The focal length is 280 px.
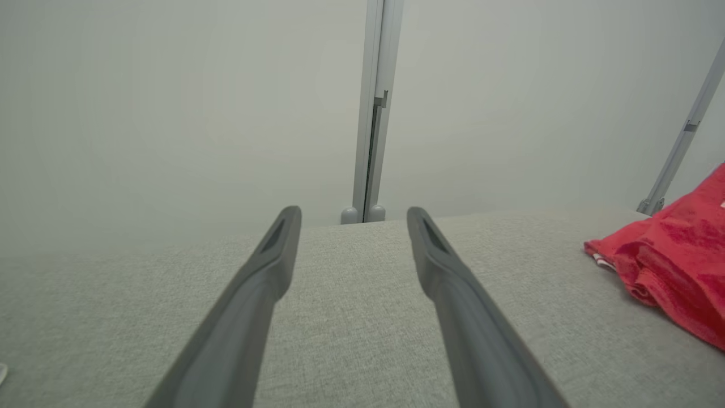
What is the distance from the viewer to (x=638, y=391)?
0.523ft

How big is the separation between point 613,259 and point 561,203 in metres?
0.697

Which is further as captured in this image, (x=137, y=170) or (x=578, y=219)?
(x=137, y=170)

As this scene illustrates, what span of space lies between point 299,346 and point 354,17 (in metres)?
0.517

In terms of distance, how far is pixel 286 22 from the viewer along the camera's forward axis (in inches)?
18.05

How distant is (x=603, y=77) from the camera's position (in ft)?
2.298

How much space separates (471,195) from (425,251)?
2.330 ft

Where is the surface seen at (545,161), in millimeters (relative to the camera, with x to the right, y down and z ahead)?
(511, -94, 764)

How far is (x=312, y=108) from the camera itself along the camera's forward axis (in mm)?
529

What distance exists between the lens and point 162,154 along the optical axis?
485mm

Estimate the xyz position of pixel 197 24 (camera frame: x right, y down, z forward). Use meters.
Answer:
(-0.261, -0.270, 0.424)

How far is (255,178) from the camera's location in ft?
1.810

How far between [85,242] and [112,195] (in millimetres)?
119

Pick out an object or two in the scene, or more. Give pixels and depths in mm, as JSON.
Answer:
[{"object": "grey post", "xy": [374, 113], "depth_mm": 586}, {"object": "pale wall", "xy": [170, 113], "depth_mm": 463}]

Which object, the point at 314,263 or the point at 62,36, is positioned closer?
the point at 314,263

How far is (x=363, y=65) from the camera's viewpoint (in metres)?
0.524

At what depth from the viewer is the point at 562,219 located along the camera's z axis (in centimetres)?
40.5

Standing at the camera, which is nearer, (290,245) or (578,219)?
(290,245)
